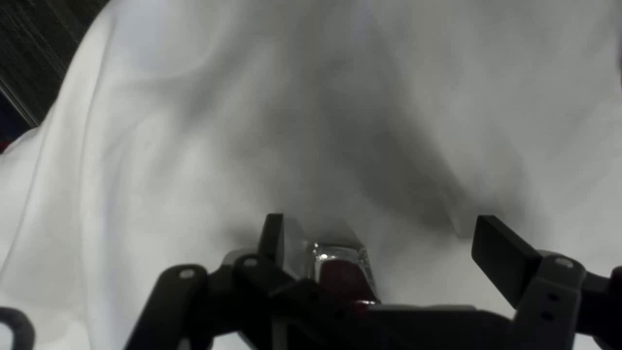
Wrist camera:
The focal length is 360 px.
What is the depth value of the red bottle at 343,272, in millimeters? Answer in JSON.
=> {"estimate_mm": 152}
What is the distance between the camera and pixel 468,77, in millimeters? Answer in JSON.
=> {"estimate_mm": 151}
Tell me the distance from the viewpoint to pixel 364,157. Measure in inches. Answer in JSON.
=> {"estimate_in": 6.4}
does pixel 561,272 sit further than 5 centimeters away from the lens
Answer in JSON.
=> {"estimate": true}
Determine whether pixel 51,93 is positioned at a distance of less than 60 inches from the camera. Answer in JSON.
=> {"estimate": true}
